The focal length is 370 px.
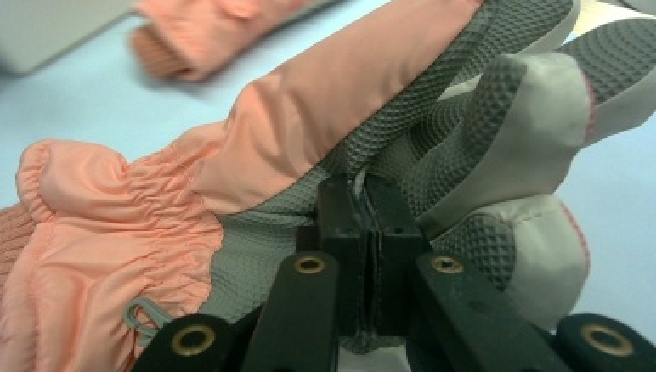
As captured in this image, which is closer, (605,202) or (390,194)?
(390,194)

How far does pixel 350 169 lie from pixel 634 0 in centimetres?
37.4

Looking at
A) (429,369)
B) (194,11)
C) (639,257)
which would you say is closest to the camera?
(429,369)

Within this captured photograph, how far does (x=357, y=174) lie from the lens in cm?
11.0

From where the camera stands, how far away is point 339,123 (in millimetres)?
106

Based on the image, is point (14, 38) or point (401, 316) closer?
point (401, 316)

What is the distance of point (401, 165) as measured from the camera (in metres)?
0.117

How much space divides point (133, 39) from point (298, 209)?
22.4cm

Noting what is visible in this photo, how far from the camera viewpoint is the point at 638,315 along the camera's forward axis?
0.590 feet

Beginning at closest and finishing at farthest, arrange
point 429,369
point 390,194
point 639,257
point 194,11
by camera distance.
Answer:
point 429,369 → point 390,194 → point 639,257 → point 194,11

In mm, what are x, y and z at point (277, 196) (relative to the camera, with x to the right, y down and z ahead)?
(-16, 3, 119)

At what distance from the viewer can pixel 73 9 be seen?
287 millimetres

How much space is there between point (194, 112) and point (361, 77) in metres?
0.190

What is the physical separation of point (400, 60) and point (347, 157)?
0.097 feet

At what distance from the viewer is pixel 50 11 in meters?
0.274

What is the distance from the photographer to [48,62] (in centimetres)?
29.1

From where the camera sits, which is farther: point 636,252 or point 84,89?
point 84,89

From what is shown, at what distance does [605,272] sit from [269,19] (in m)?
0.268

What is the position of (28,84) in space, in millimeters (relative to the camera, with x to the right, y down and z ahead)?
(-231, -79, 279)

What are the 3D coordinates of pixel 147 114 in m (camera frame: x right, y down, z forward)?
(-0.128, -0.051, 0.258)

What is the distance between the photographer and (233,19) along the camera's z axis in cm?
26.1

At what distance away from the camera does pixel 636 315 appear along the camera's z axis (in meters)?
0.180

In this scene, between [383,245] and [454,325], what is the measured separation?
0.077 feet
